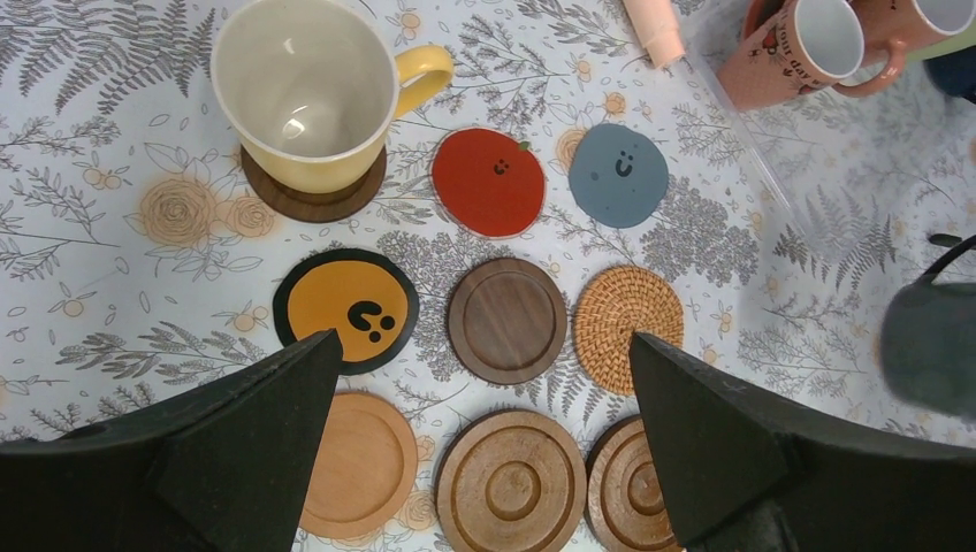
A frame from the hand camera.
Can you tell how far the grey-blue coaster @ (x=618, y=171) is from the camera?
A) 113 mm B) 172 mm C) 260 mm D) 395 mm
D
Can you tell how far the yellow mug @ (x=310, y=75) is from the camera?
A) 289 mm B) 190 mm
A
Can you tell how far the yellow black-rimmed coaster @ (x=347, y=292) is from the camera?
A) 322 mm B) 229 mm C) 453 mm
A
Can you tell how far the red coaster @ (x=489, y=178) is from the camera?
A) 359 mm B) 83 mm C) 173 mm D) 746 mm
A
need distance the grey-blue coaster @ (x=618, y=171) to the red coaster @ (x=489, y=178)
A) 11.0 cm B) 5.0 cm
A
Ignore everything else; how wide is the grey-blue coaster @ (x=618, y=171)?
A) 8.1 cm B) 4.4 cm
A
